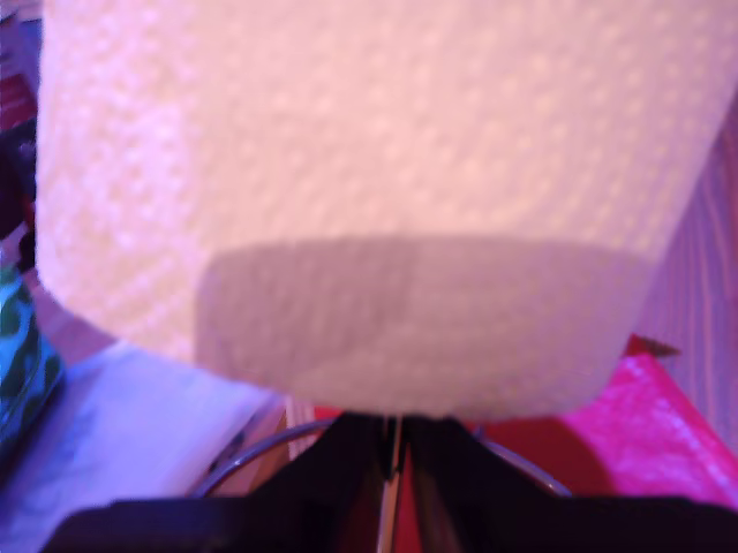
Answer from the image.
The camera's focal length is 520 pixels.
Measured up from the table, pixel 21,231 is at 27 mm.
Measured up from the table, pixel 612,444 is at 0 mm.
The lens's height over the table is 184 mm.
